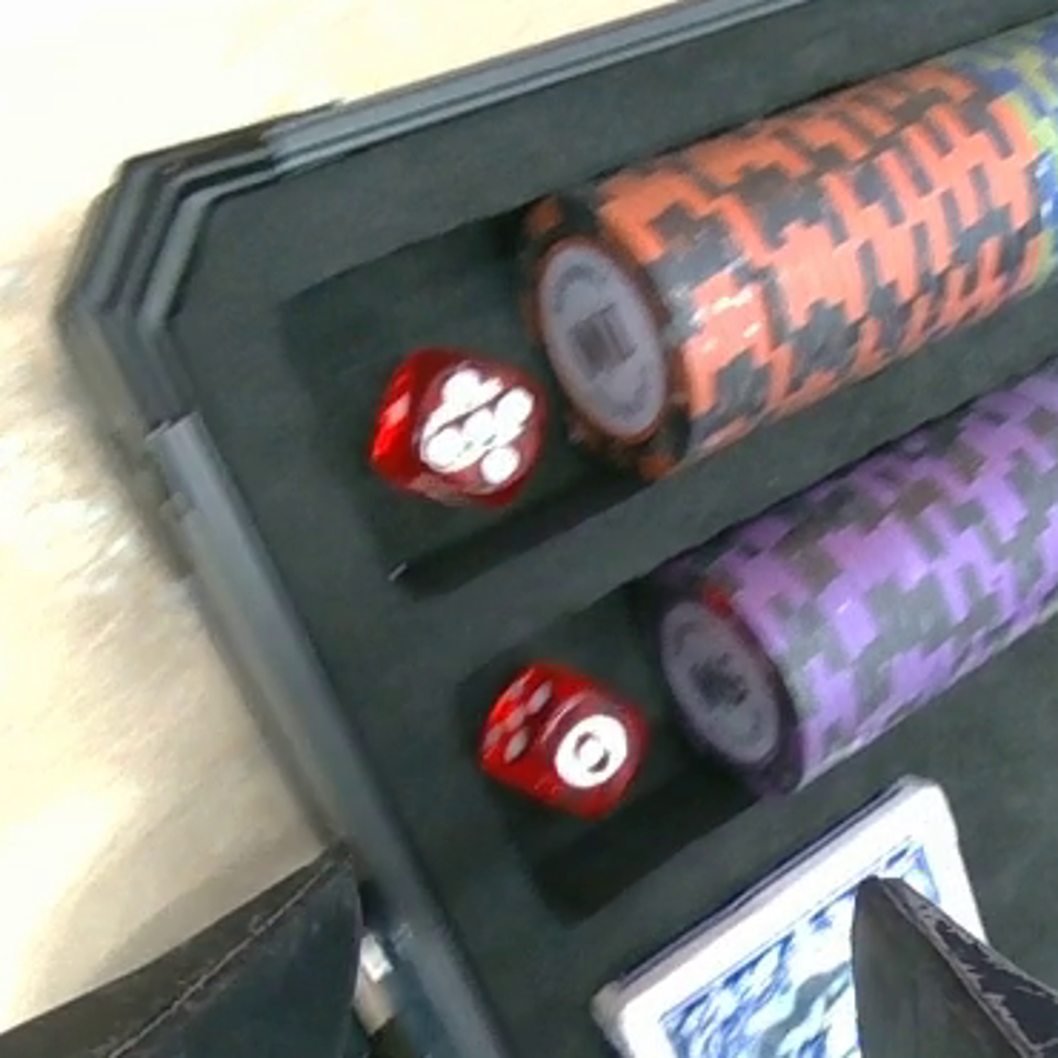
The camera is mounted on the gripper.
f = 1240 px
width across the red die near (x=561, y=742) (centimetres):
2.3
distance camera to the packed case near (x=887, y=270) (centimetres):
16.7
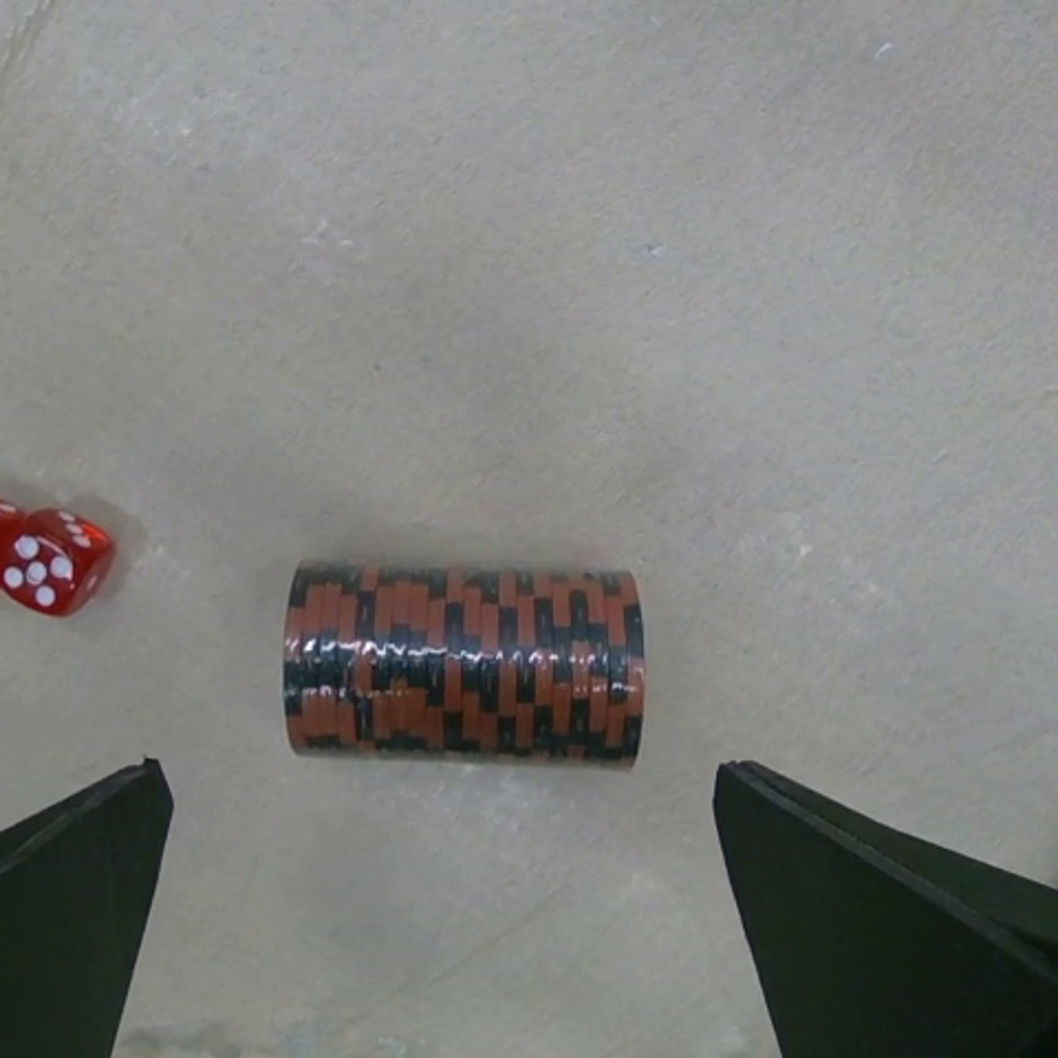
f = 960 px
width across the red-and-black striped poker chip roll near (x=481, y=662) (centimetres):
3.5
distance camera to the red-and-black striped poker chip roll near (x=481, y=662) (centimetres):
17.6
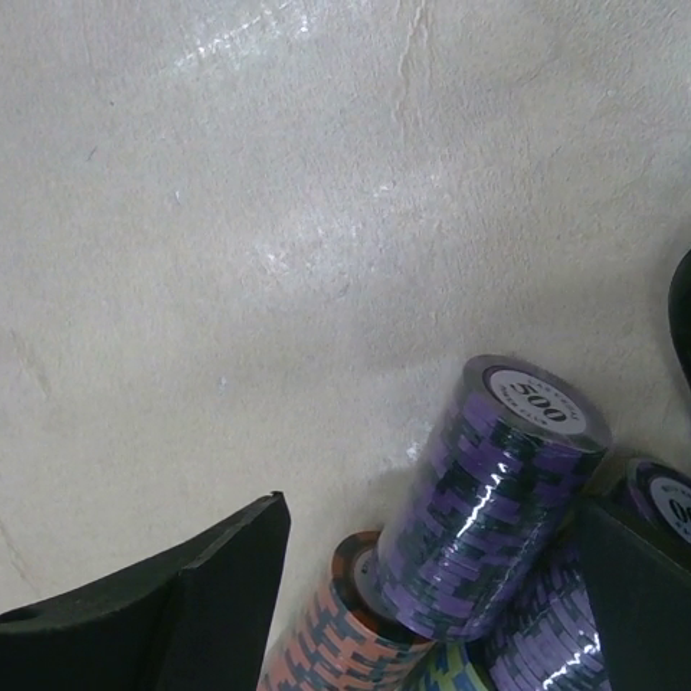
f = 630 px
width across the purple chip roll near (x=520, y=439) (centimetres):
3.6
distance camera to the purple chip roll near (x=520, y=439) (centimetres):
13.9
